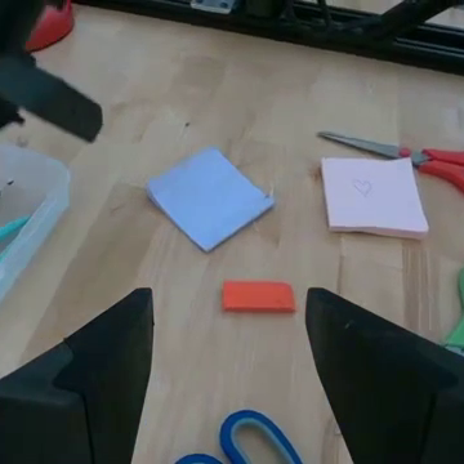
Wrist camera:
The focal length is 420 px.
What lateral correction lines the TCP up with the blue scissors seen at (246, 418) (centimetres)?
right 1.9 cm
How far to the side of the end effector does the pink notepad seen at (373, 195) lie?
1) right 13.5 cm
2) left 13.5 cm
1) right 13.5 cm
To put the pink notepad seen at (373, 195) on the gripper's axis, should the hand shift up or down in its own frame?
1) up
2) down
2) down
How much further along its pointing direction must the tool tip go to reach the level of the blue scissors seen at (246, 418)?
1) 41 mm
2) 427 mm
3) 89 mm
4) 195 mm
3) 89 mm
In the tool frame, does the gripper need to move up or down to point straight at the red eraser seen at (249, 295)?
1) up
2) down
2) down
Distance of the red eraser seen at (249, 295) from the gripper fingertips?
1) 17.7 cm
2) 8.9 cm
1) 17.7 cm
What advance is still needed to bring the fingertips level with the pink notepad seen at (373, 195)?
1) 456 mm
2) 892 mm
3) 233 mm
3) 233 mm
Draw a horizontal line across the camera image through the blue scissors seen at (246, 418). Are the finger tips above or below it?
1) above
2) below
1) above
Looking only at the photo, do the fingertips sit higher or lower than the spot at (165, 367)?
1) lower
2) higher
2) higher
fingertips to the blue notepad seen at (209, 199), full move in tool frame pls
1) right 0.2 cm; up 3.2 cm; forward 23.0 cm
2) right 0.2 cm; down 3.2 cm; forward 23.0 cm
2) right 0.2 cm; down 3.2 cm; forward 23.0 cm
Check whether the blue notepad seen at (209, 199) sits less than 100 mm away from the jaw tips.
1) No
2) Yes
1) No
